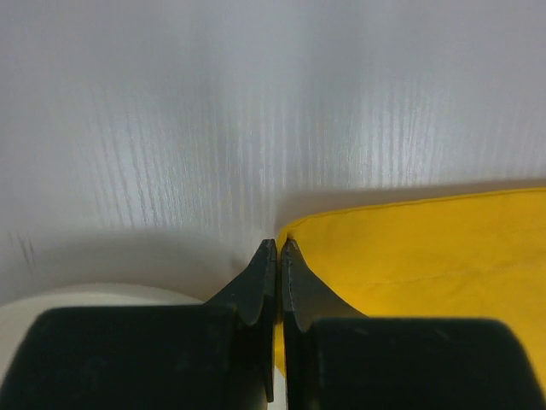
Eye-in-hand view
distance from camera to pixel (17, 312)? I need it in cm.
Estimated at 15.5 cm.

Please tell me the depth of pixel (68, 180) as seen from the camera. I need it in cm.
Roughly 14.5 cm from the viewpoint.

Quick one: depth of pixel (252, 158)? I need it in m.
The camera is 0.145 m from pixel (252, 158).

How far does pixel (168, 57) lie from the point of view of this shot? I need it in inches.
It's 5.1 in away.

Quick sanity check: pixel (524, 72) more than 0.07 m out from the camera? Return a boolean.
true

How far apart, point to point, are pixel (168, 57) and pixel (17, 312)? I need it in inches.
approx 5.4 in

